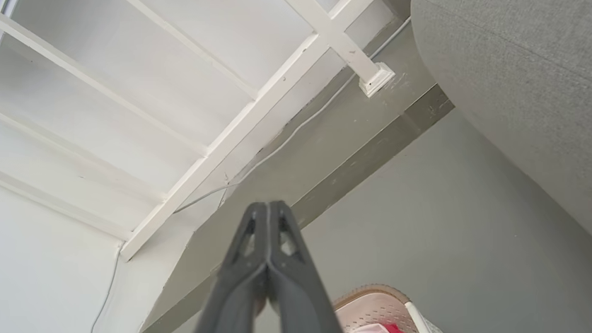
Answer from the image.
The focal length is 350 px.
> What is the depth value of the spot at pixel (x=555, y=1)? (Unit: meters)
It's about 0.247 meters away.
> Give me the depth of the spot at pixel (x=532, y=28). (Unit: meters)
Somewhere near 0.260 meters.
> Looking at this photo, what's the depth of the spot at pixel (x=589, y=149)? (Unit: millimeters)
228 millimeters or so.
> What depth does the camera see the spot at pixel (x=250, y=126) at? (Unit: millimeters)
Estimated at 816 millimeters.
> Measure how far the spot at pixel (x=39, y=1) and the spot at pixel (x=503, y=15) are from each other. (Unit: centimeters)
It's about 94.6 centimeters.
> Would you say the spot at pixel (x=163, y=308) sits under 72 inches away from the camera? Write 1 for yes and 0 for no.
1
